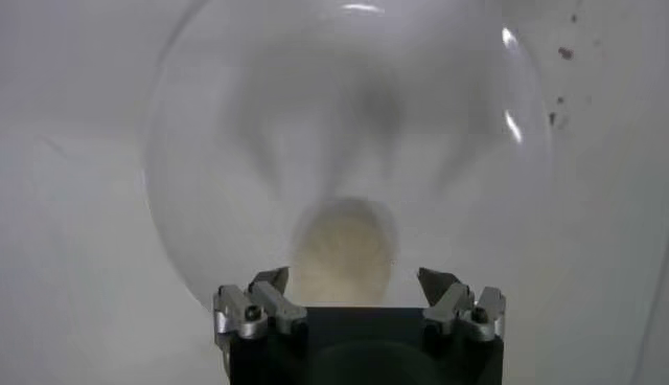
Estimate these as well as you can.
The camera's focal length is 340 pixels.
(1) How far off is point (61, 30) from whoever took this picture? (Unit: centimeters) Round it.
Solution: 25 centimeters.
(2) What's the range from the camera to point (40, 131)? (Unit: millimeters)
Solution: 258 millimeters.
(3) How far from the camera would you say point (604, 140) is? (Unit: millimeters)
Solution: 311 millimeters.
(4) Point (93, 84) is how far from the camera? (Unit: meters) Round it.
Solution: 0.26 meters.
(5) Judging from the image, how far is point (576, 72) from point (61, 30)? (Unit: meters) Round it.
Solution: 0.41 meters.
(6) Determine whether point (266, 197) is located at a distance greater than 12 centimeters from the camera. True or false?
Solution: True.
